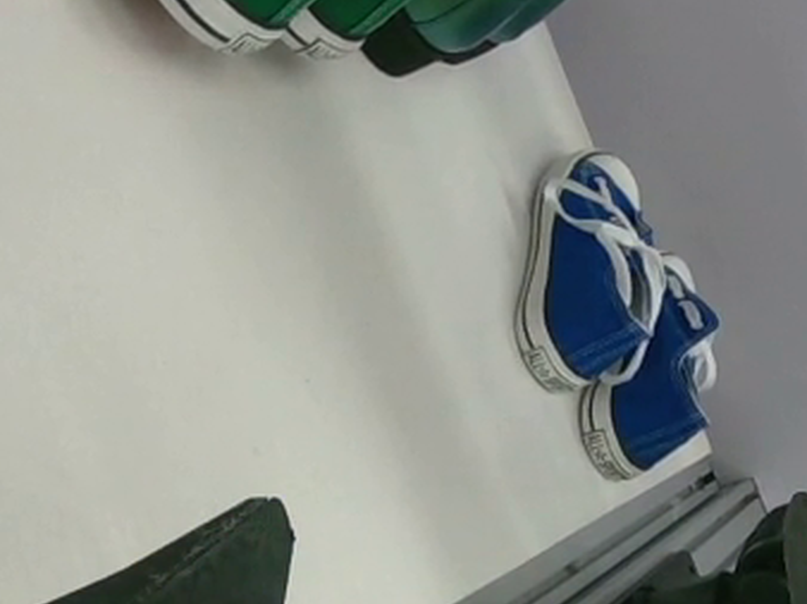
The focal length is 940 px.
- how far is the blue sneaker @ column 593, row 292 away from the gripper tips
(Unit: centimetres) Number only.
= 44.9
